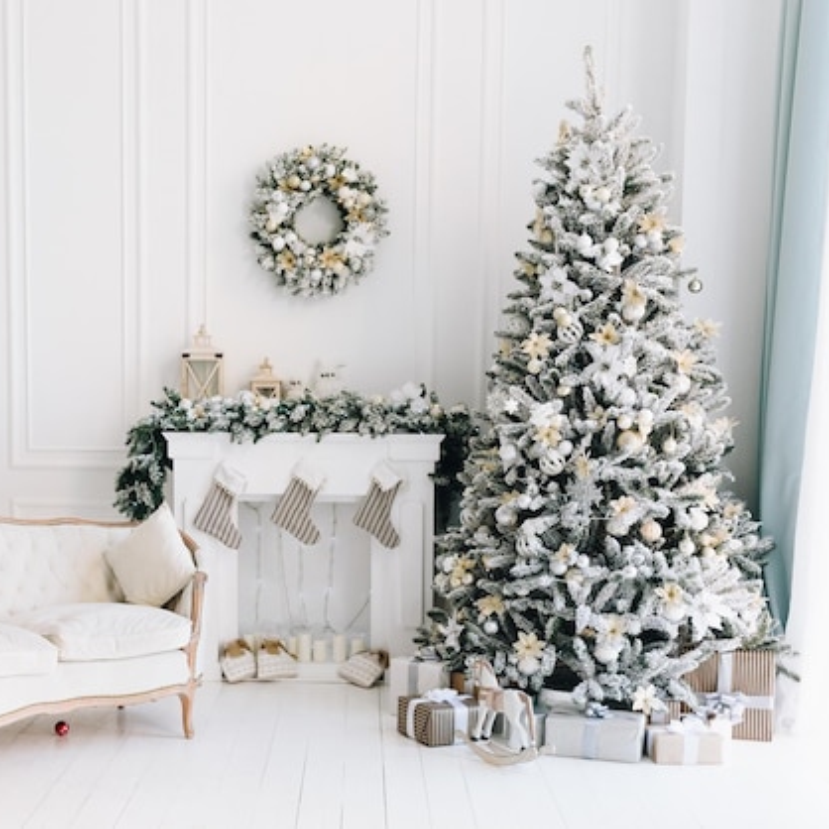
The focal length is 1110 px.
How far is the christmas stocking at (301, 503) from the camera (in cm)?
518.8
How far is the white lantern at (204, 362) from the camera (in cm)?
541.4
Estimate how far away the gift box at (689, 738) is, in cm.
413.3
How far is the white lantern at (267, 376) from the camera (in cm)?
541.4
